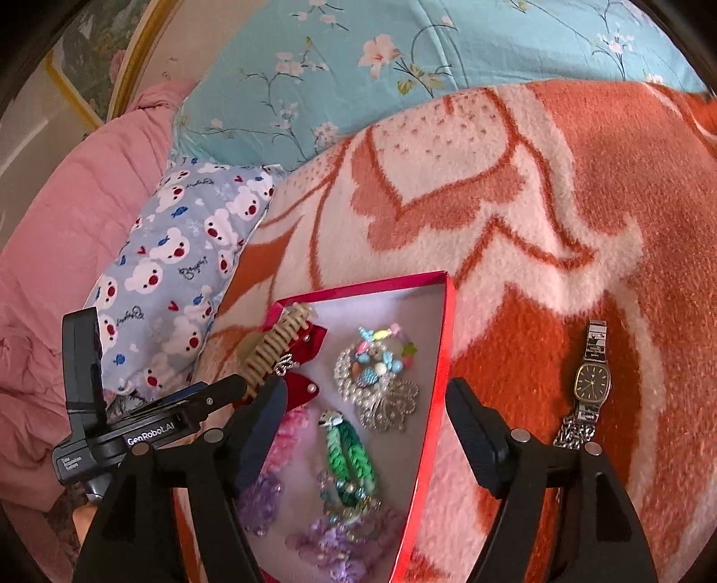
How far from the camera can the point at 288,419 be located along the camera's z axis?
0.222 meters

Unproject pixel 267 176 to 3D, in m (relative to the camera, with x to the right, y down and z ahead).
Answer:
(-0.207, -0.284, 0.523)

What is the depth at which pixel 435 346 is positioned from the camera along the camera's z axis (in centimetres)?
20.6

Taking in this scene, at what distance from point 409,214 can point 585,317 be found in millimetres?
216

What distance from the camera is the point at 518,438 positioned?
70 mm

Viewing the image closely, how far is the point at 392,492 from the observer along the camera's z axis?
0.157 meters

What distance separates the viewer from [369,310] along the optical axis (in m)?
0.265

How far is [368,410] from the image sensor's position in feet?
0.667

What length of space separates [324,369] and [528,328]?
0.601ft

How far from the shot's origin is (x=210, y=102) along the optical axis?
0.390 meters

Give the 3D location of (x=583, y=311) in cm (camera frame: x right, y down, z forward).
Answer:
(17.2, 0.3, 16.7)

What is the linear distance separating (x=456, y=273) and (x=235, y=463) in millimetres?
225

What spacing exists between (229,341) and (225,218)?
235 millimetres

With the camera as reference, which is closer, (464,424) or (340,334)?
(464,424)

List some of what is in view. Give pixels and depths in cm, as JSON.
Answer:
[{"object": "blanket", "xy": [560, 202], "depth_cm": 20.9}, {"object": "watch", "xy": [591, 381], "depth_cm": 13.6}]

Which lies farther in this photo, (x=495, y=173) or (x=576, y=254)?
(x=495, y=173)

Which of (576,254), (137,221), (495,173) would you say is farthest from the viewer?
(137,221)

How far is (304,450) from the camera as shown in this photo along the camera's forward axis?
21.8cm
